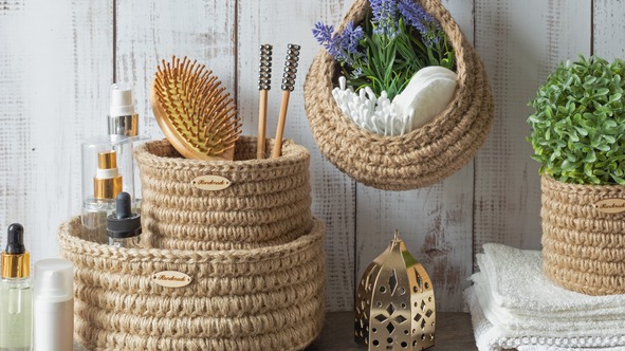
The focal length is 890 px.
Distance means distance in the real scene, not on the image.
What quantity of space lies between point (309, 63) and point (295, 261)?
0.30 metres

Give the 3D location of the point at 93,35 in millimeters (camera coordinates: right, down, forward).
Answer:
(-280, -179, 1149)

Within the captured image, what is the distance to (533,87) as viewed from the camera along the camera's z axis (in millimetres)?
1119

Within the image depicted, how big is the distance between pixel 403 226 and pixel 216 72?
312 millimetres

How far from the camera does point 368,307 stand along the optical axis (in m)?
0.98

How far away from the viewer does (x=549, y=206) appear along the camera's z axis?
982 millimetres

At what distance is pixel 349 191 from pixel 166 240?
282mm

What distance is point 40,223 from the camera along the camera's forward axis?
118 centimetres

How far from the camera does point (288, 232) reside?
0.98 metres

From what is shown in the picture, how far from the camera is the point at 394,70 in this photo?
1.01 meters

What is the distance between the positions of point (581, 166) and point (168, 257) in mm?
446

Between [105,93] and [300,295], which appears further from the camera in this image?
[105,93]

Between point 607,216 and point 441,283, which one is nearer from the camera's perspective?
point 607,216

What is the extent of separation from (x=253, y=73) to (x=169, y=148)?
154 millimetres

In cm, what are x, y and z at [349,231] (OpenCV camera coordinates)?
(5, 7, 116)

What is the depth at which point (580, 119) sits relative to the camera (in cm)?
93

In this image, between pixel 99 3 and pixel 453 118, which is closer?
pixel 453 118

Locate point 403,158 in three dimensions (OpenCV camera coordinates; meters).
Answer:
(0.10, -0.02, 0.96)

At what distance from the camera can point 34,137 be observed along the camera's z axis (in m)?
1.17

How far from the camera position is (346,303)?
1.17 meters

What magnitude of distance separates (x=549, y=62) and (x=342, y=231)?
0.34 meters
